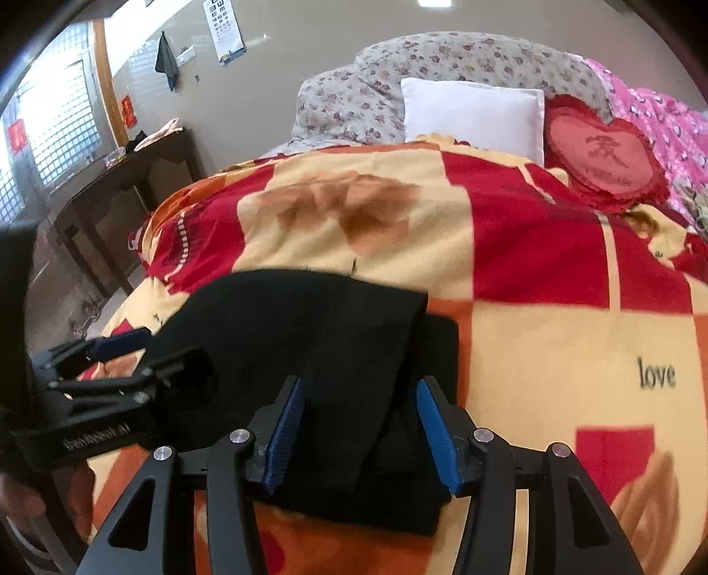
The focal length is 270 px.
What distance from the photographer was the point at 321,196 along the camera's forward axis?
247mm

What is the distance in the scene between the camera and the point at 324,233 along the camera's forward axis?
0.25m

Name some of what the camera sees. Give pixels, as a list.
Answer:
- dark wooden table [133, 177]

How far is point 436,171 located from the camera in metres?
0.32

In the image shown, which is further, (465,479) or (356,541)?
(356,541)

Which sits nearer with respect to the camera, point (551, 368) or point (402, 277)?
point (551, 368)

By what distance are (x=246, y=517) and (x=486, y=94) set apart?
2.713 ft

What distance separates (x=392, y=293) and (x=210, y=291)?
0.13 m

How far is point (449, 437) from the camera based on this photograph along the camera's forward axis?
76 mm

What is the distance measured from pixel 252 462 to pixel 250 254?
253mm

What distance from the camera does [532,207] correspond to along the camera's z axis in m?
0.18

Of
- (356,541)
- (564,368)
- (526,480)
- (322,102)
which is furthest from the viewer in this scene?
(322,102)

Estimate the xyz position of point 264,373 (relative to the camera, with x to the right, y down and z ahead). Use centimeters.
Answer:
(-5.0, 3.3, 14.3)

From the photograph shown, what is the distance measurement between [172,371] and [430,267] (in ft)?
0.61

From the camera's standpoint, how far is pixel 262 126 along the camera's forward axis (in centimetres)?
108.1

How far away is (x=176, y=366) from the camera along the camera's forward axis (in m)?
0.13

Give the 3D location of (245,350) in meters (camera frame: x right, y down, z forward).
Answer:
(-0.065, 0.022, 0.151)

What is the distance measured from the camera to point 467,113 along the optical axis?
0.50 metres
